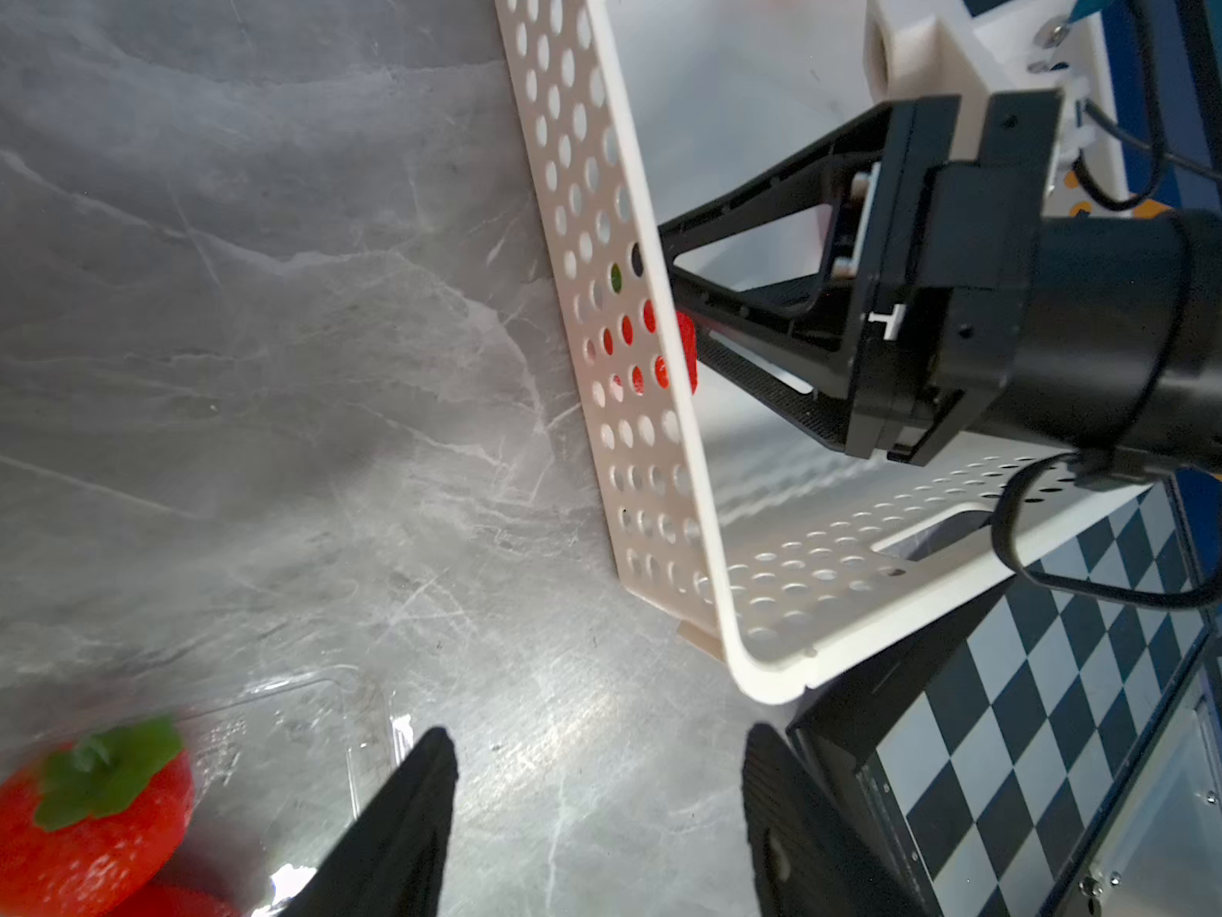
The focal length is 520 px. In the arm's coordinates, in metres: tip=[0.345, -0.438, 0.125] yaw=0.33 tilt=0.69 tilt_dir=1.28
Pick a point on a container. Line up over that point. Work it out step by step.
Container: pixel (327, 688)
Going straight down, the gripper lands at: (481, 628)
Offset right in the picture ≈ -0.049 m
Offset up in the picture ≈ -0.014 m
Picture right, in the arm's axes = (cos(yaw), sin(yaw)) = (cos(0.33), sin(0.33)) = (0.946, 0.324)
Picture up, in the arm's axes = (-sin(yaw), cos(yaw)) = (-0.324, 0.946)
Move = offset right × picture right + offset up × picture up = -0.049 × (0.946, 0.324) + (-0.014) × (-0.324, 0.946) = (-0.042, -0.029) m
Goal = tip + move = (0.345, -0.438) + (-0.042, -0.029) = (0.303, -0.467) m
Distance to move = √((-0.042)² + (-0.029)²) = 0.051 m
Lined up to begin with (within 0.02 m)? 0.051 ≥ 0.02, so no
